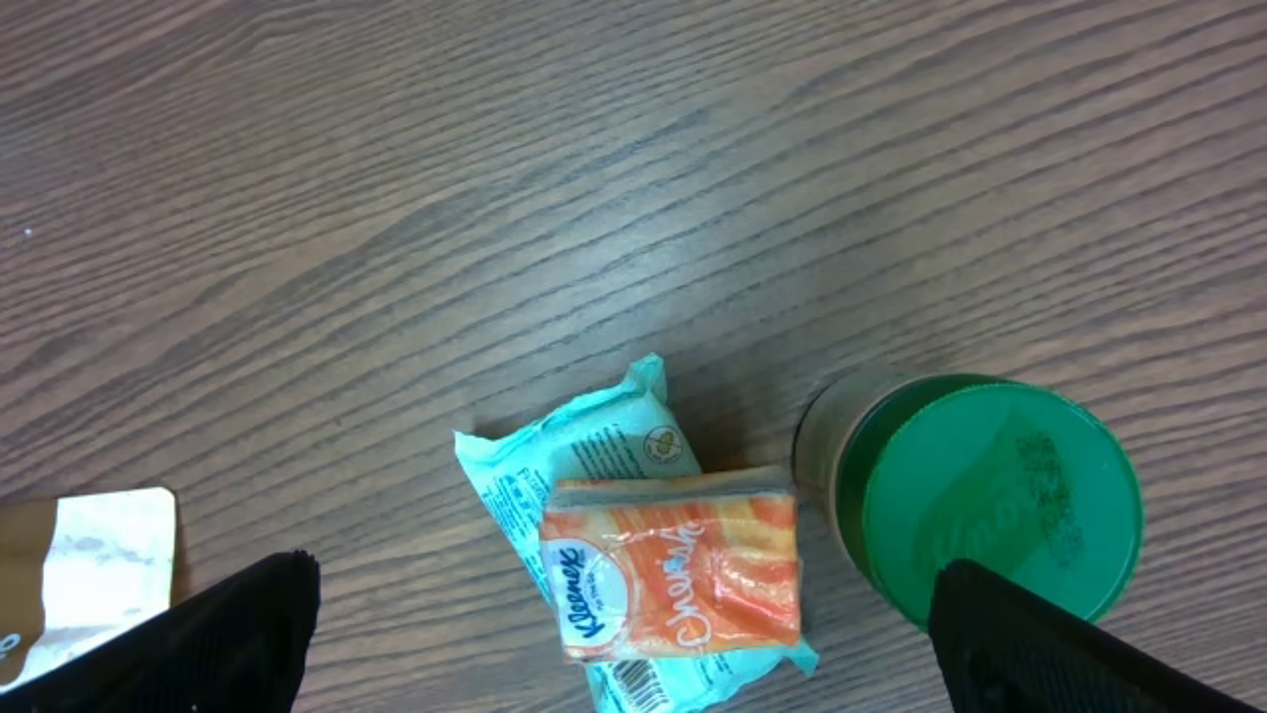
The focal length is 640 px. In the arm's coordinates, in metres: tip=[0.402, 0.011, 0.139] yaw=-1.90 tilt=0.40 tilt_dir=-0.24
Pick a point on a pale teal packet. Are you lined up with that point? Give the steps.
Pale teal packet: at (608, 436)
Where the gripper would land: (641, 452)
Offset right in the picture ≈ -0.010 m
Offset up in the picture ≈ 0.005 m
Picture right, in the arm's axes = (cos(yaw), sin(yaw)) = (cos(-1.90), sin(-1.90)) = (-0.323, -0.946)
Picture up, in the arm's axes = (-sin(yaw), cos(yaw)) = (0.946, -0.323)
Move = offset right · picture right + offset up · picture up = -0.010 · (-0.323, -0.946) + 0.005 · (0.946, -0.323) = (0.008, 0.008) m
Goal = tip + move = (0.402, 0.011) + (0.008, 0.008) = (0.410, 0.019) m
Length of the move = √(0.008² + 0.008²) = 0.011 m
Lined up (within 0.02 m)? 0.011 < 0.02, so yes
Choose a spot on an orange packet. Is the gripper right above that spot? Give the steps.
Orange packet: at (666, 551)
Where the gripper would land: (641, 452)
Offset right in the picture ≈ 0.008 m
Offset up in the picture ≈ -0.026 m
Picture right, in the arm's axes = (cos(yaw), sin(yaw)) = (cos(-1.90), sin(-1.90)) = (-0.323, -0.946)
Picture up, in the arm's axes = (-sin(yaw), cos(yaw)) = (0.946, -0.323)
Move = offset right · picture right + offset up · picture up = 0.008 · (-0.323, -0.946) + (-0.026) · (0.946, -0.323) = (-0.027, 0.001) m
Goal = tip + move = (0.402, 0.011) + (-0.027, 0.001) = (0.375, 0.012) m
Length of the move = √((-0.027)² + 0.001²) = 0.027 m
Lined up (within 0.02 m)? 0.027 ≥ 0.02, so no
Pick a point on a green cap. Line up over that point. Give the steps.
Green cap: at (1000, 486)
Where the gripper would land: (641, 452)
Offset right in the picture ≈ 0.087 m
Offset up in the picture ≈ 0.002 m
Picture right, in the arm's axes = (cos(yaw), sin(yaw)) = (cos(-1.90), sin(-1.90)) = (-0.323, -0.946)
Picture up, in the arm's axes = (-sin(yaw), cos(yaw)) = (0.946, -0.323)
Move = offset right · picture right + offset up · picture up = 0.087 · (-0.323, -0.946) + 0.002 · (0.946, -0.323) = (-0.026, -0.083) m
Goal = tip + move = (0.402, 0.011) + (-0.026, -0.083) = (0.376, -0.072) m
Length of the move = √((-0.026)² + (-0.083)²) = 0.087 m
Lined up before the move (within 0.02 m)? 0.087 ≥ 0.02, so no
